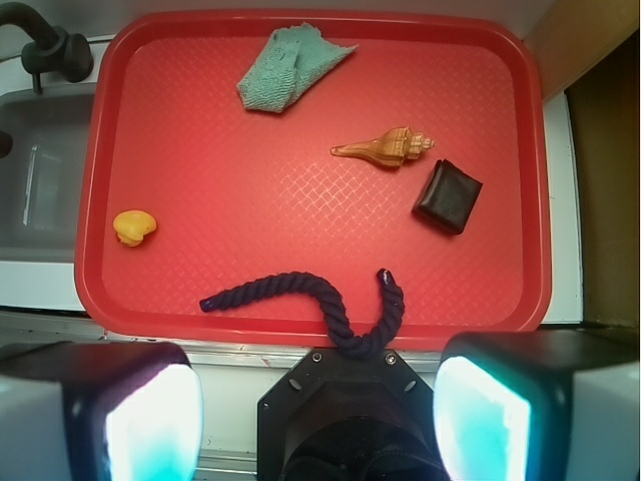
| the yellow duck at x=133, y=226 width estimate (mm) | 33 |
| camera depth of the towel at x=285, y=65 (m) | 0.302 |
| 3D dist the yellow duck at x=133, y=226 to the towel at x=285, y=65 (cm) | 20.1 |
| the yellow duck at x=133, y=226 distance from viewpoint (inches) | 11.1 |
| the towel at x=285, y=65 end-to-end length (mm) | 101 |
